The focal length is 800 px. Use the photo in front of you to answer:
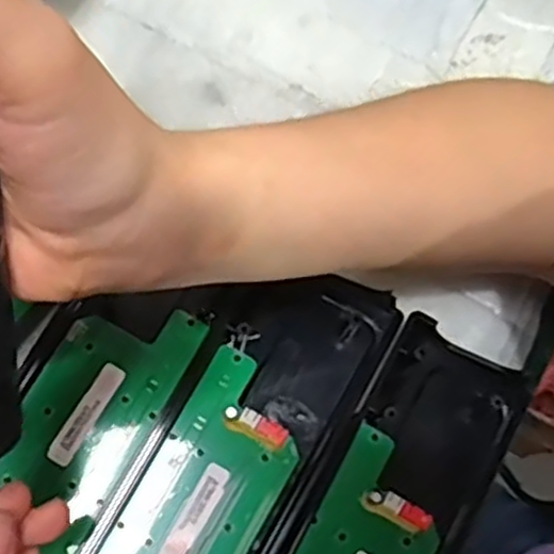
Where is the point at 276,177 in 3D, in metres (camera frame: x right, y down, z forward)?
(-0.001, -0.028, 0.238)

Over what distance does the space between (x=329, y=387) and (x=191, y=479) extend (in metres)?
0.076

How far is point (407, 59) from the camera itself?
0.428 meters

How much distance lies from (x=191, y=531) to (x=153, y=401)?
5.9 centimetres

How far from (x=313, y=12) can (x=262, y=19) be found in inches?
1.04

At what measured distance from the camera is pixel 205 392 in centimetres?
34.8

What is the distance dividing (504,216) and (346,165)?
0.074 metres

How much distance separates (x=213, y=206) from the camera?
22.0 cm

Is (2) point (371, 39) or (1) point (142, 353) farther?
(2) point (371, 39)

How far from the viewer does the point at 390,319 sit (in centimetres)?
37.4

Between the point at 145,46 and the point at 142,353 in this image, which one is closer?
the point at 142,353

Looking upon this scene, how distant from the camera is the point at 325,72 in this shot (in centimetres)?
42.1

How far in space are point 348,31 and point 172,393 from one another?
20.8 cm

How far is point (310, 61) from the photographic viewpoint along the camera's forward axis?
42.1 centimetres

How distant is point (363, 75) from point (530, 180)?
14.2cm

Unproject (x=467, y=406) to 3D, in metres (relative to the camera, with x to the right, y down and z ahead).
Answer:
(0.085, 0.060, 0.372)

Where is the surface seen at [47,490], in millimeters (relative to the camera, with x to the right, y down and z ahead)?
(-97, 91, 322)

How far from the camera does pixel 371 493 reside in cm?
33.7

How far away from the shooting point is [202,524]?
326 mm

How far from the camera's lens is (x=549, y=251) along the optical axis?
336 mm
